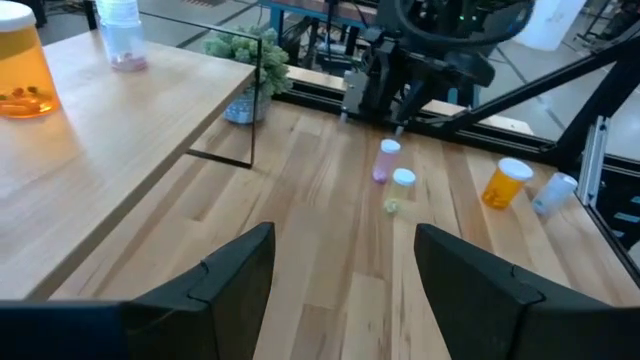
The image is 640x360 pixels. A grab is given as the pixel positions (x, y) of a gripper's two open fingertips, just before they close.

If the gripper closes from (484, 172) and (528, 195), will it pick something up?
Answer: Yes

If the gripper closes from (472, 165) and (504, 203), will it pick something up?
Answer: No

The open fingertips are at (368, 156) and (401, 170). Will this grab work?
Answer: Yes

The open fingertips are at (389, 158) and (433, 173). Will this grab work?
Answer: No

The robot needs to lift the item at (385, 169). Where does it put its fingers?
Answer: [[369, 157], [400, 168]]

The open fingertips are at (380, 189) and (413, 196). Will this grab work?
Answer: Yes

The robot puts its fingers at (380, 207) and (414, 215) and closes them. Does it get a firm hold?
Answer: No

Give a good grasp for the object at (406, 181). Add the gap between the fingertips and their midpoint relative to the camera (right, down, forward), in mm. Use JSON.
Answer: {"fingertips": [[380, 186], [414, 200]], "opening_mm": 47, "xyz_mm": [97, 14, 416]}

